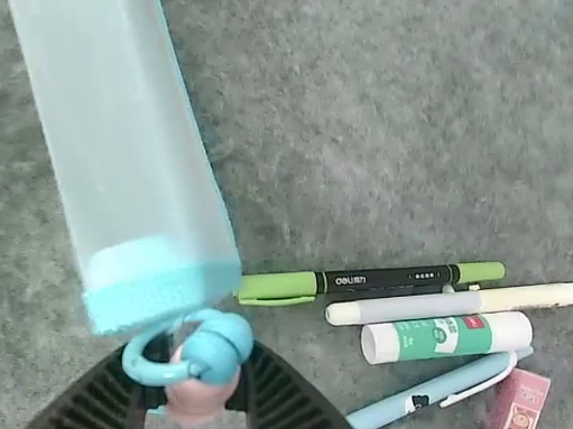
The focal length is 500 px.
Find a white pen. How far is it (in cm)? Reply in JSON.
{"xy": [456, 301], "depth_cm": 26.0}
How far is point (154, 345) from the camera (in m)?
0.123
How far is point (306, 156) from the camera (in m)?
0.258
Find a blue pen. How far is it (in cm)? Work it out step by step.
Location: (427, 389)
Edge pixels: (436, 378), (448, 405)
Size in pixels = √((448 - 436)² + (405 - 378)²) = 30 px
True size ≈ 1.5 cm
Distance = focal length × true size / size in pixels = 500 × 1.5 / 30 = 25.0 cm
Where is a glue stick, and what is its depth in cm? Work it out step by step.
Location: (445, 336)
Edge pixels: (361, 345), (533, 329)
Size in pixels = √((533 - 361)² + (345 - 329)²) = 173 px
True size ≈ 8.7 cm
Distance = focal length × true size / size in pixels = 500 × 8.7 / 173 = 25.1 cm
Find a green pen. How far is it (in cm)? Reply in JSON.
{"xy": [367, 280], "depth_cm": 25.5}
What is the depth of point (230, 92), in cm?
25.3
